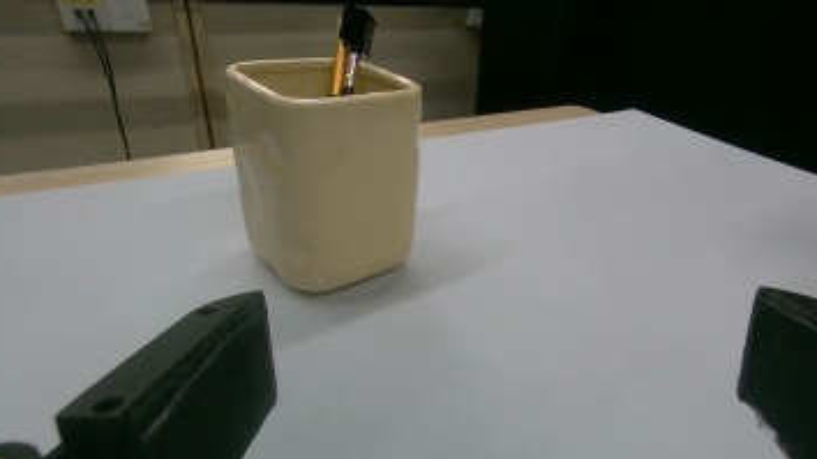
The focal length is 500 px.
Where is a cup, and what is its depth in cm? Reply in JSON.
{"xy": [326, 174], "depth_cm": 24.1}
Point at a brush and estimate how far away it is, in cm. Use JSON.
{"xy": [349, 44], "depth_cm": 29.2}
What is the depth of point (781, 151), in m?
1.022
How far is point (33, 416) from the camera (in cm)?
20.3
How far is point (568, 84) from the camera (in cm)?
150.5
